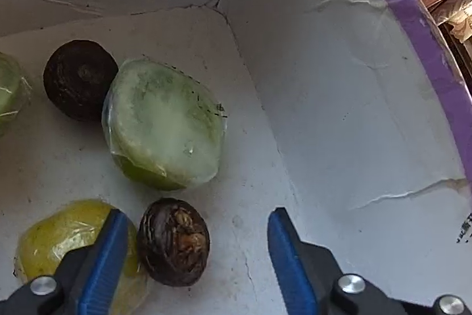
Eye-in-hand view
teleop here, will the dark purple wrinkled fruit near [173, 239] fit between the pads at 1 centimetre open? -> No
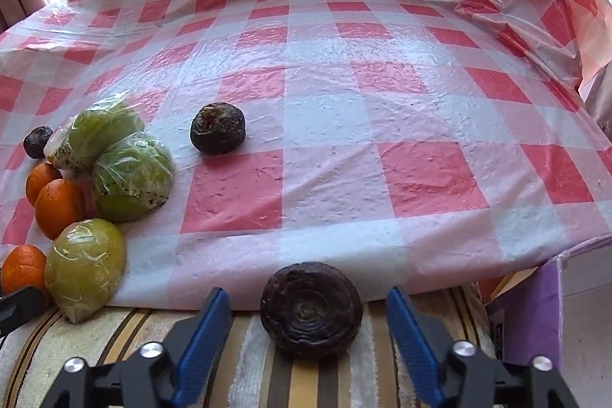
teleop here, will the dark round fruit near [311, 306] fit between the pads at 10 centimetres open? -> Yes
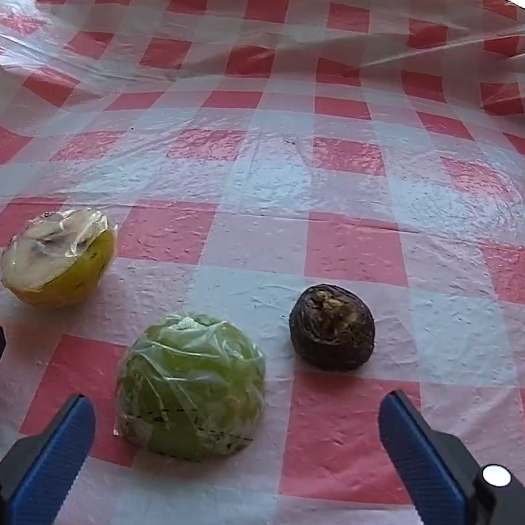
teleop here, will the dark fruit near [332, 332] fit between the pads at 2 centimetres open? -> No
